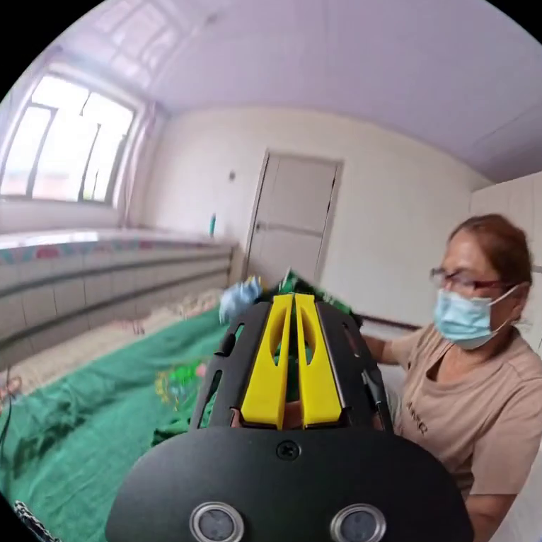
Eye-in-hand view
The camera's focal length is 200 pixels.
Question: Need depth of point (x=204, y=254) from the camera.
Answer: ~9.0 feet

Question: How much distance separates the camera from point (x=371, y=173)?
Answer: ~9.0 feet

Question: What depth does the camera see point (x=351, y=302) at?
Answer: ~9.6 feet

